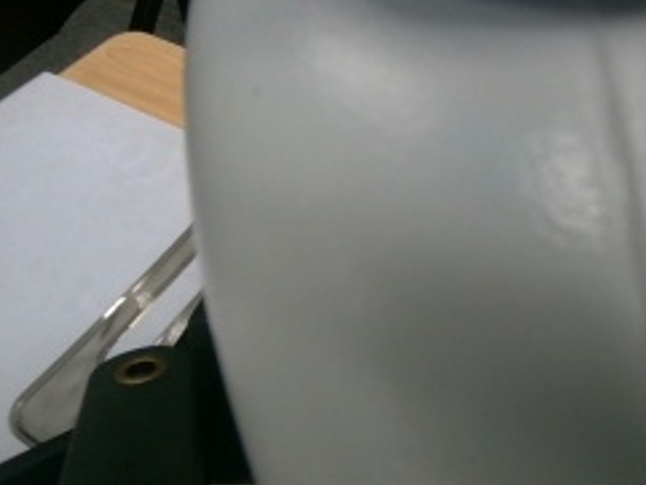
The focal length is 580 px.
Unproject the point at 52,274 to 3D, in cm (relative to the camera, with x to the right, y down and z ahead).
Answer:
(-15.6, 1.8, 36.4)

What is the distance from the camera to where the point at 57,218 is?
39.0cm

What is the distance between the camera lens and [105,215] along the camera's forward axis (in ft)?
1.270

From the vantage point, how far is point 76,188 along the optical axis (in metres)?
0.403

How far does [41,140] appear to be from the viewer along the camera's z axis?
433mm

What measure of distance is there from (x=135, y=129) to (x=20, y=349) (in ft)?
0.555

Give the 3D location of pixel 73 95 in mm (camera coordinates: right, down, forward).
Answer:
(-183, -110, 458)

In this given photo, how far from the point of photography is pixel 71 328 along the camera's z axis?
341 mm

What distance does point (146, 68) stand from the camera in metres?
0.494

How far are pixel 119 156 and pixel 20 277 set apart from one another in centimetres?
10.2

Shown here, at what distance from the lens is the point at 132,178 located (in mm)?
404

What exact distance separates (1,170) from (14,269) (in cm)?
8.8

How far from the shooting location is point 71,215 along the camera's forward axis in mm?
390

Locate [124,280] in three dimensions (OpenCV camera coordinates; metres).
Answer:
(-0.113, 0.021, 0.356)

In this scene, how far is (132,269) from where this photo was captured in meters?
0.361
